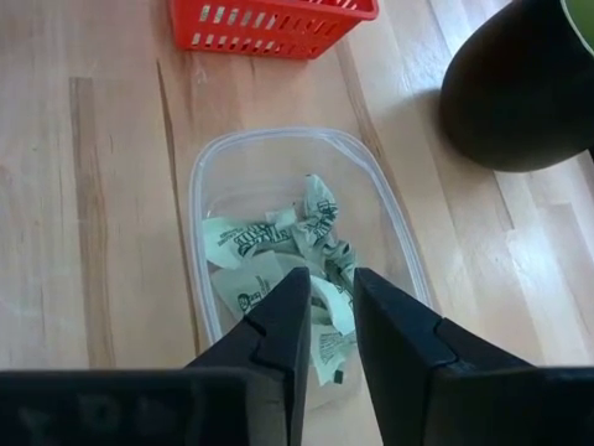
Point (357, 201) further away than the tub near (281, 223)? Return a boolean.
true
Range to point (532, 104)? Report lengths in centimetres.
22.1 centimetres
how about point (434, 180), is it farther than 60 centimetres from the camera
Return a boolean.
false
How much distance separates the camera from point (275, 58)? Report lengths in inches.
10.0 inches
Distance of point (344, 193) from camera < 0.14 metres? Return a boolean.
false
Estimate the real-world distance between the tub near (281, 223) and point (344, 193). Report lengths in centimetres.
5.1 centimetres
